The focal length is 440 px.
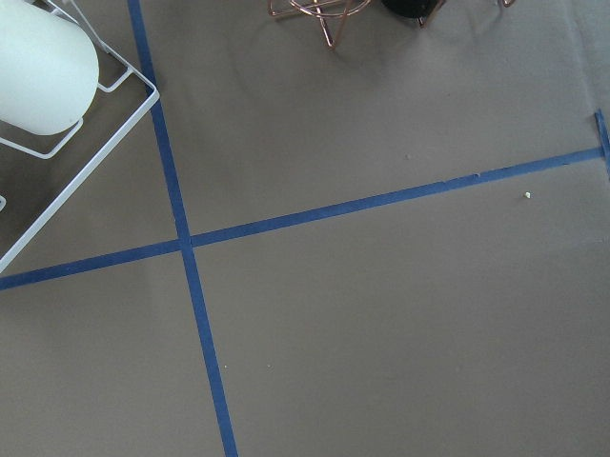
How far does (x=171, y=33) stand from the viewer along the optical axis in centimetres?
38.8

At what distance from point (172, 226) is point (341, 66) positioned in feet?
0.681

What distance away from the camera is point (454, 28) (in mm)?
416

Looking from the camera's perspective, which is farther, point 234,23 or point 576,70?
point 576,70

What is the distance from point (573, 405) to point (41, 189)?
1.645ft

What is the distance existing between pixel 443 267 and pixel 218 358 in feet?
0.695

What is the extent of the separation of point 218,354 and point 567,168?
361 millimetres

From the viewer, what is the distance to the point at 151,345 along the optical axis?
367mm

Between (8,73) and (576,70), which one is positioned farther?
(576,70)

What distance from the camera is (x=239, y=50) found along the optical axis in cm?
39.3

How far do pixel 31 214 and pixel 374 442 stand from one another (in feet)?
1.132

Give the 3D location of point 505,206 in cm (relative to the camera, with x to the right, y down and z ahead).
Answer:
(18.4, -2.3, 40.8)

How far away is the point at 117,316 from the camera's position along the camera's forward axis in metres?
0.366

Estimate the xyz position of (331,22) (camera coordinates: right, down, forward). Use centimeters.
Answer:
(2.3, -19.0, 40.2)

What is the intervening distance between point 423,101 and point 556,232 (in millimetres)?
173

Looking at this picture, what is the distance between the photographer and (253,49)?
0.394 metres

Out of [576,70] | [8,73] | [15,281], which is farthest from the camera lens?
[576,70]

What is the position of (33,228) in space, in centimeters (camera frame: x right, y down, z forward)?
(-22.3, -0.3, 36.3)

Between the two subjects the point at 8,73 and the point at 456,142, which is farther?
the point at 456,142

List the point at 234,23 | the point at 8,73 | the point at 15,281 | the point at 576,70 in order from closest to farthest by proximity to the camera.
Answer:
1. the point at 8,73
2. the point at 15,281
3. the point at 234,23
4. the point at 576,70

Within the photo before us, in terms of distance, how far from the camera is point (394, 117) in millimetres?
403

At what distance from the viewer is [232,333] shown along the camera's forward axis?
374 millimetres

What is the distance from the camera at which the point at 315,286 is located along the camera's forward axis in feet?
1.261
